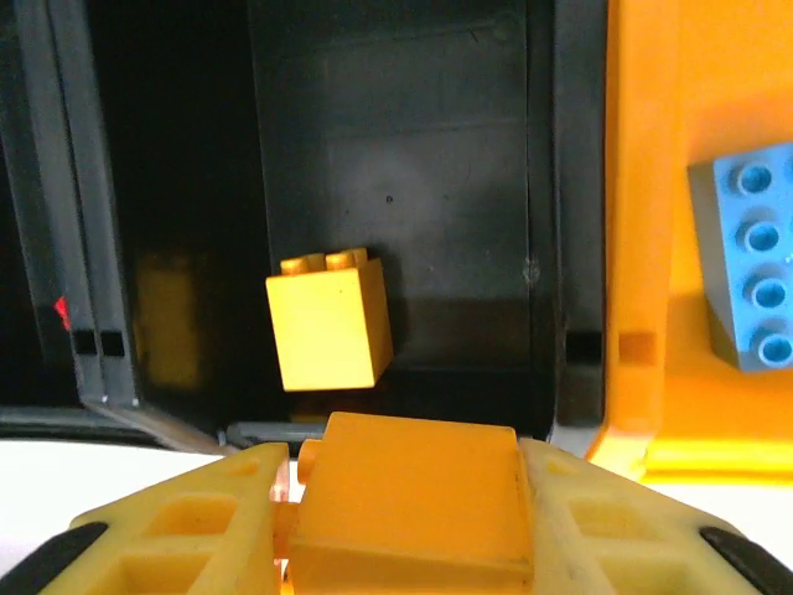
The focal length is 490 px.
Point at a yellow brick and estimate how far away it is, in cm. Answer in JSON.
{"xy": [409, 521], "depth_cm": 7.2}
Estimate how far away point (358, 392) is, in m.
0.171
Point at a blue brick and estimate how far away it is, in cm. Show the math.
Location: (750, 267)
Endpoints: (740, 153), (740, 371)
Apparent span = 371 - 153 = 218 px
Physical span ~ 6.2 cm
Distance from the camera = focal length * physical span / apparent span = 490 * 6.2 / 218 = 13.9 cm
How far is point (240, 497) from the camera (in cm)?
7.1
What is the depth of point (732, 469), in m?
0.136
